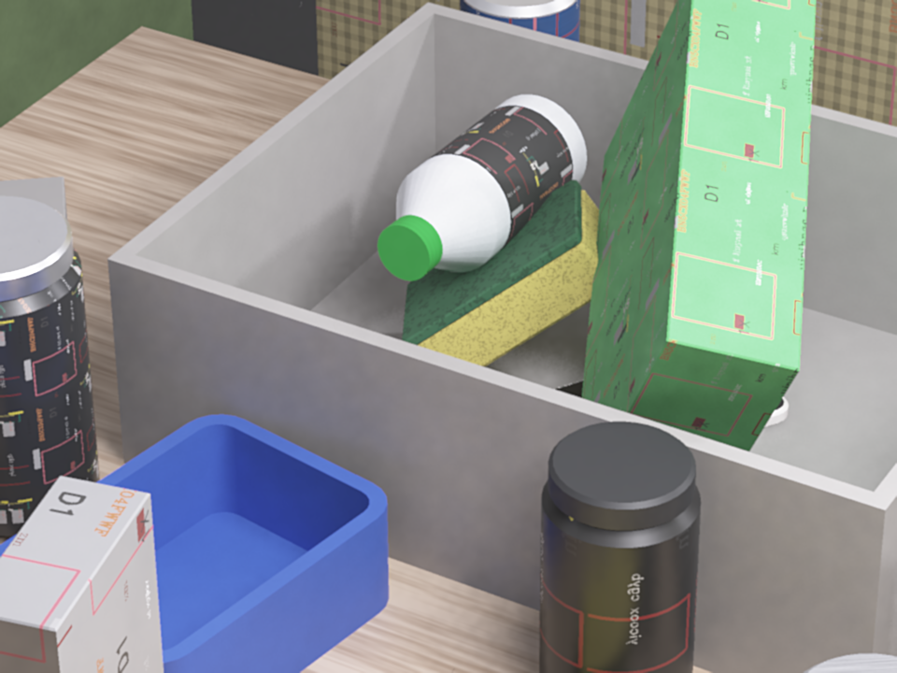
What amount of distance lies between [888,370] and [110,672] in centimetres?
53.7

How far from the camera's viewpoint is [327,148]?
161.3cm

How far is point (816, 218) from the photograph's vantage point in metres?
1.61

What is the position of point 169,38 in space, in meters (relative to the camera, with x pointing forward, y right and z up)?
(1.907, -0.172, 0.183)

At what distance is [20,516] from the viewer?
4.838 feet

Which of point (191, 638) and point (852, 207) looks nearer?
point (191, 638)

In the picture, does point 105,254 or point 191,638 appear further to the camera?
point 105,254

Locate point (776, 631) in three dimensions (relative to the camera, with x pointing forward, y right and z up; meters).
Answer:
(1.370, 0.145, -0.130)

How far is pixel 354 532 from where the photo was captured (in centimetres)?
140.0

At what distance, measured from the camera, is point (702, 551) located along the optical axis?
136.9 centimetres

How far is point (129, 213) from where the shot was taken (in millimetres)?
1736

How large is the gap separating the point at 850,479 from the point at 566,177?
0.22m

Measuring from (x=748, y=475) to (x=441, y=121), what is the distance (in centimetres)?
43.9

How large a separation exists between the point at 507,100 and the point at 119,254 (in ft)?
0.83

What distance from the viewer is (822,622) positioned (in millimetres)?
1353

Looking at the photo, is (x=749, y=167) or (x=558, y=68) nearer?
(x=749, y=167)

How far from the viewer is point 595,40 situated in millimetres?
2023

